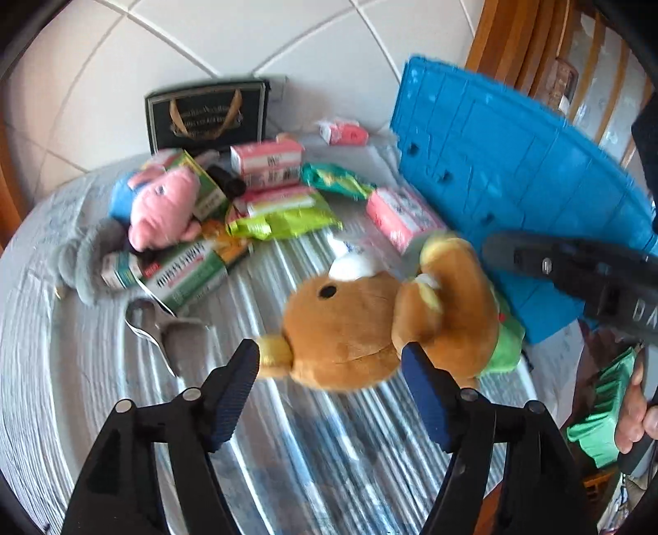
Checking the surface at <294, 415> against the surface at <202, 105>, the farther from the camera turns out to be the surface at <202, 105>.
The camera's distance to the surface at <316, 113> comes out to 62.2 cm.
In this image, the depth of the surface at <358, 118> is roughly 68.2 cm.
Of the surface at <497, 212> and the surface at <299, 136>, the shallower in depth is the surface at <497, 212>.
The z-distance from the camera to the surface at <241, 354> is 10.1 cm.
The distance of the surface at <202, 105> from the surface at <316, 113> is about 35.0 cm.
